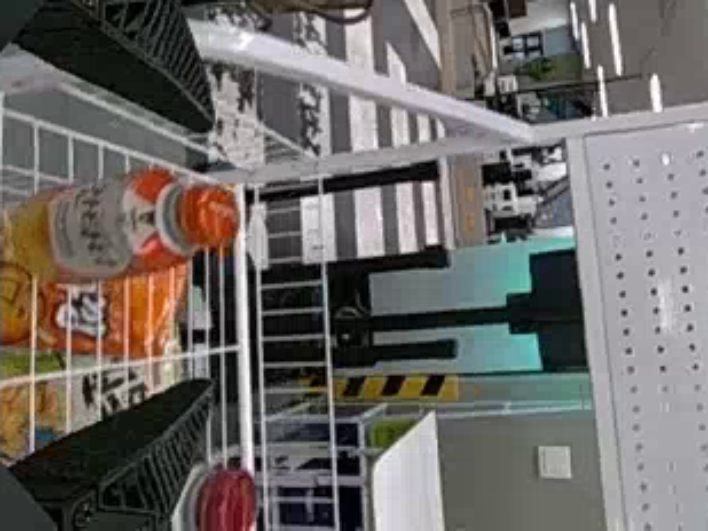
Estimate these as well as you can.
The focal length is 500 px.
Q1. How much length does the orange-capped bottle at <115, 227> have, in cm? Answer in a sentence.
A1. The real-world length of the orange-capped bottle at <115, 227> comes to approximately 14.2 centimeters.

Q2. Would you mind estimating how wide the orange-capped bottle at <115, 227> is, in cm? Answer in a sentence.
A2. In reality, the orange-capped bottle at <115, 227> is 5.6 centimeters wide.

